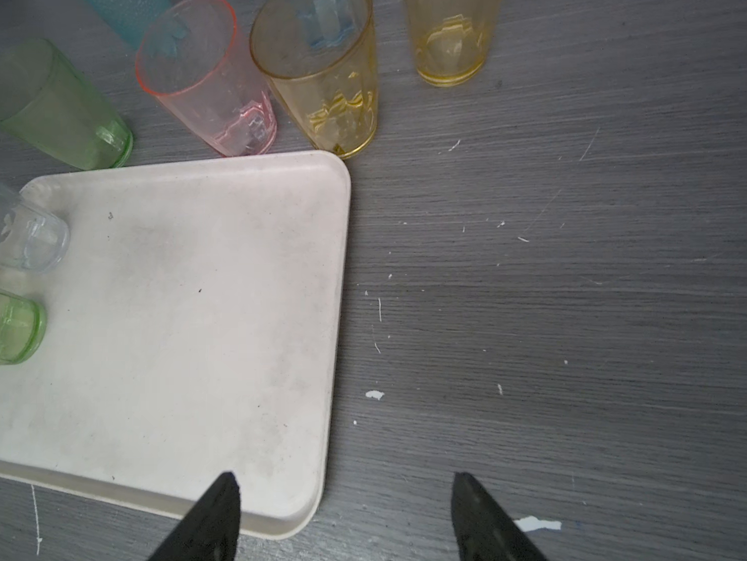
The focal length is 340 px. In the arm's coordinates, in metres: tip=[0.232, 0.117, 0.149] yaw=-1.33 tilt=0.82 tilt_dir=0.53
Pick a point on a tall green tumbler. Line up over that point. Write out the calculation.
Tall green tumbler: pixel (39, 99)
Where the gripper would land: (415, 444)
Offset right in the image: about -0.281 m
Offset up in the image: about 0.241 m
Image right, in the arm's axes = (cos(yaw), sin(yaw)) = (cos(-1.33), sin(-1.33)) = (0.238, -0.971)
Image up, in the arm's axes = (-sin(yaw), cos(yaw)) = (0.971, 0.238)
Move = offset right * image right + offset up * image up = -0.281 * (0.238, -0.971) + 0.241 * (0.971, 0.238) = (0.167, 0.330) m
New position = tip + move = (0.232, 0.117) + (0.167, 0.330) = (0.399, 0.447) m
Length of the move = sqrt(0.167^2 + 0.330^2) = 0.370 m
Lined up already (within 0.02 m)? 0.370 >= 0.02, so no
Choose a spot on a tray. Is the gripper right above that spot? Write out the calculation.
Tray: pixel (173, 384)
Where the gripper would land: (415, 444)
Offset right in the image: about -0.192 m
Offset up in the image: about 0.037 m
Image right, in the arm's axes = (cos(yaw), sin(yaw)) = (cos(-1.33), sin(-1.33)) = (0.238, -0.971)
Image up, in the arm's axes = (-sin(yaw), cos(yaw)) = (0.971, 0.238)
Move = offset right * image right + offset up * image up = -0.192 * (0.238, -0.971) + 0.037 * (0.971, 0.238) = (-0.010, 0.195) m
New position = tip + move = (0.232, 0.117) + (-0.010, 0.195) = (0.222, 0.312) m
Length of the move = sqrt((-0.010)^2 + 0.195^2) = 0.195 m
Lined up (within 0.02 m)? 0.195 >= 0.02, so no
